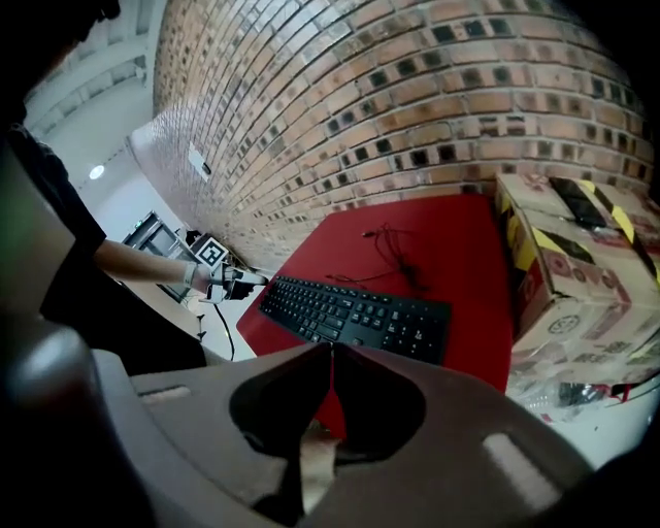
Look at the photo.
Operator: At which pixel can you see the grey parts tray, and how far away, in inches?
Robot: I can't spot any grey parts tray.
